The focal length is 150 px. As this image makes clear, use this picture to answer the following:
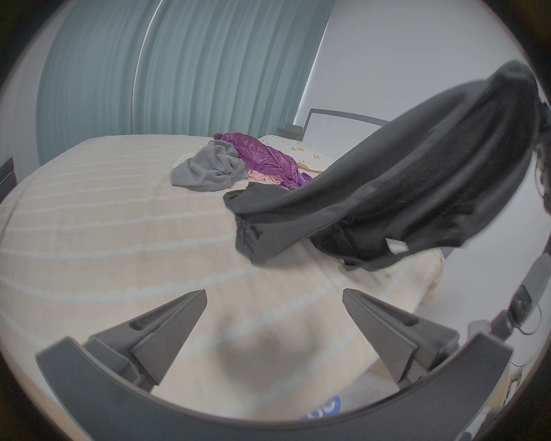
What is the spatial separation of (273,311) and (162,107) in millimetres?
1722

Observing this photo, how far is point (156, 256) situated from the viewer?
186 millimetres

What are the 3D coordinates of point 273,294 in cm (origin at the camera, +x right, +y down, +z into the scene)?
(-0.2, 10.4, 19.7)

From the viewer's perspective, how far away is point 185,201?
1.012 feet

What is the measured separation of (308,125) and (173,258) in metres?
1.501

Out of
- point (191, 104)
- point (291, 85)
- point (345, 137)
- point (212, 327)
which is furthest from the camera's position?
point (291, 85)

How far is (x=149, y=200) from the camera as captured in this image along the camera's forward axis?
10.78 inches

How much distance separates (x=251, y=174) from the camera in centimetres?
51.4

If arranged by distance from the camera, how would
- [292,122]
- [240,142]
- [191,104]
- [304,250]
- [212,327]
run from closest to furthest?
[212,327], [304,250], [240,142], [191,104], [292,122]

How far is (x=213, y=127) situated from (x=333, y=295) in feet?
5.373

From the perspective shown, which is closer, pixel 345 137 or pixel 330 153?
pixel 345 137

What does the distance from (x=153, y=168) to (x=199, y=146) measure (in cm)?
42.2

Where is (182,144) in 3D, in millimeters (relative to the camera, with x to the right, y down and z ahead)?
(-533, -439, 715)

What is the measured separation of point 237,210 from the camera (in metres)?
0.309

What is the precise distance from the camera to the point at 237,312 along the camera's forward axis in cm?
16.3

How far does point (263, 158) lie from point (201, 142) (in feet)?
2.032

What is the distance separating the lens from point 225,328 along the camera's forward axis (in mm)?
144

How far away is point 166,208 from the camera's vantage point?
0.270 meters

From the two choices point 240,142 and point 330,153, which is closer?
point 240,142

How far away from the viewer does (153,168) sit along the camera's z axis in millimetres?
394

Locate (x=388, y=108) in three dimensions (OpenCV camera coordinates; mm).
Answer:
(667, -659, 606)

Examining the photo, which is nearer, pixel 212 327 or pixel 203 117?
pixel 212 327

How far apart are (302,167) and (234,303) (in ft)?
2.590
